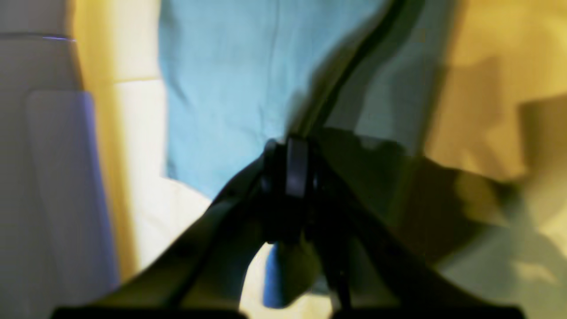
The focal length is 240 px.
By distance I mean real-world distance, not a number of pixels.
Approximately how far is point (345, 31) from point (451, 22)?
0.048 metres

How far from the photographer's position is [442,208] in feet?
0.445

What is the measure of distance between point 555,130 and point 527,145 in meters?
0.011

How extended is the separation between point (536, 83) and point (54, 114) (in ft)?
1.889

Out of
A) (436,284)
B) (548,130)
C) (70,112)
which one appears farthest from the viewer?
(70,112)

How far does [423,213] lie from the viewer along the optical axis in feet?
0.431

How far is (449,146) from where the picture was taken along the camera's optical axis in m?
0.127

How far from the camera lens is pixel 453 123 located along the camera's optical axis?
0.405 feet

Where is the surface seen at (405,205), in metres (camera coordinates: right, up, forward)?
(0.064, -0.024, 0.131)

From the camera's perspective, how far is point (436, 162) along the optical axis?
131mm

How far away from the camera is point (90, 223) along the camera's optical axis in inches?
17.45

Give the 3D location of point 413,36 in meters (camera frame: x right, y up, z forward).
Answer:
(0.063, 0.064, 0.121)

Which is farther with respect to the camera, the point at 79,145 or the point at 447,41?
the point at 79,145

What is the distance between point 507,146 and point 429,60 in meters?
0.055

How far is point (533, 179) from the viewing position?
0.360ft

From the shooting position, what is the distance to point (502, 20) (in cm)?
10.1

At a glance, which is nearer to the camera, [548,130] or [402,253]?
[402,253]
